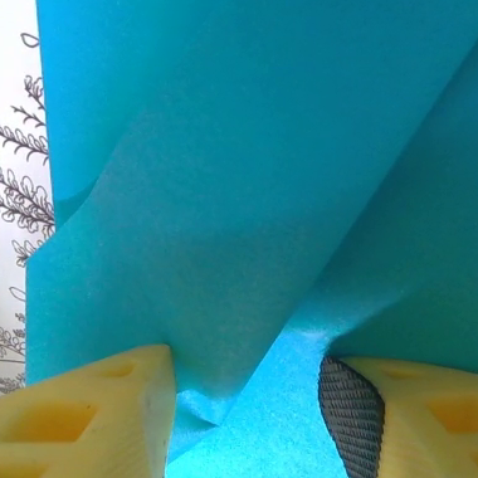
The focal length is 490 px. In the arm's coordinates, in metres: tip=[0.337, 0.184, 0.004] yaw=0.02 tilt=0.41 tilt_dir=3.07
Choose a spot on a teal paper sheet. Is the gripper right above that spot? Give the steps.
Teal paper sheet: at (232, 189)
Going straight down, the gripper lands at: (265, 364)
Error right in the picture ≈ -0.002 m
Error up in the picture ≈ 0.038 m
Picture right, in the arm's axes = (cos(yaw), sin(yaw)) = (cos(0.02), sin(0.02)) = (1.000, 0.020)
Picture up, in the arm's axes = (-sin(yaw), cos(yaw)) = (-0.020, 1.000)
Move = error right × picture right + error up × picture up = -0.002 × (1.000, 0.020) + 0.038 × (-0.020, 1.000) = (-0.003, 0.038) m
Goal = tip + move = (0.337, 0.184) + (-0.003, 0.038) = (0.334, 0.222) m
Distance to move = √((-0.003)² + 0.038²) = 0.038 m
Lined up (within 0.02 m)? 0.038 ≥ 0.02, so no
